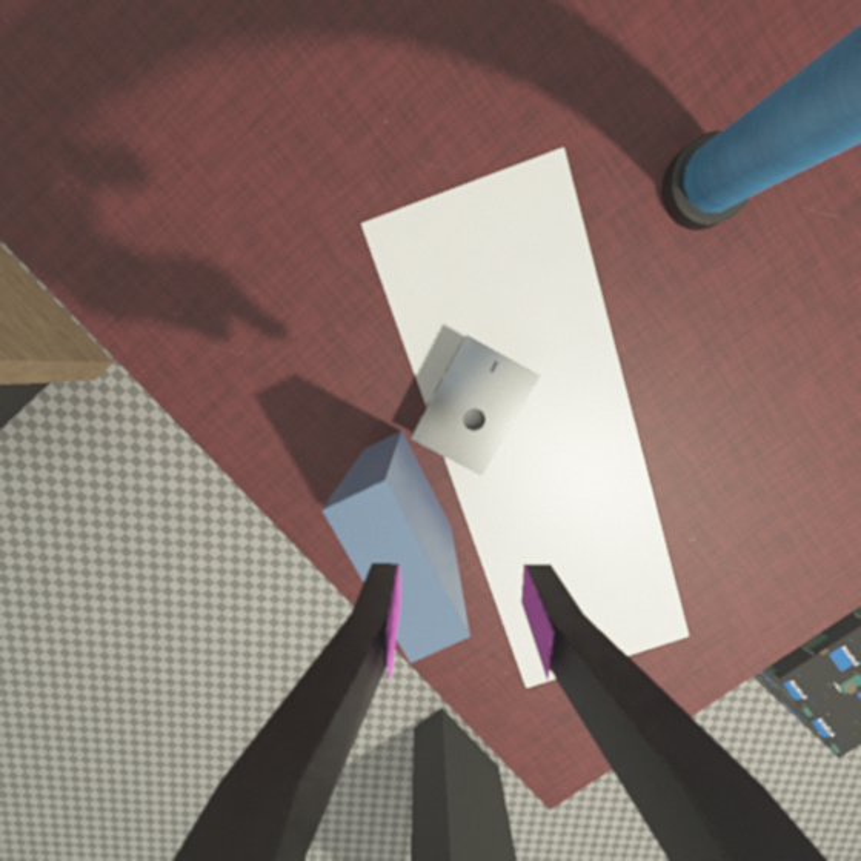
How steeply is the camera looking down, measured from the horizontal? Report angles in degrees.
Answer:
80 deg
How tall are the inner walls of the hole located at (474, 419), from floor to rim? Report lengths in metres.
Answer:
0.038 metres
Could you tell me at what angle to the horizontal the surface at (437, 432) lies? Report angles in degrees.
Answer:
0 deg
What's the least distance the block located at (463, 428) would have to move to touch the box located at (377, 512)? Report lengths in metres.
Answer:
0.010 metres
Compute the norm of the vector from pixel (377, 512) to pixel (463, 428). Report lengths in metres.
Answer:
0.174 metres
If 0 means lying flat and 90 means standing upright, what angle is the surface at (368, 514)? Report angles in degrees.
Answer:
0 deg
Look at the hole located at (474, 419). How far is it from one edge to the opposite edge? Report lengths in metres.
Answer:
0.025 metres
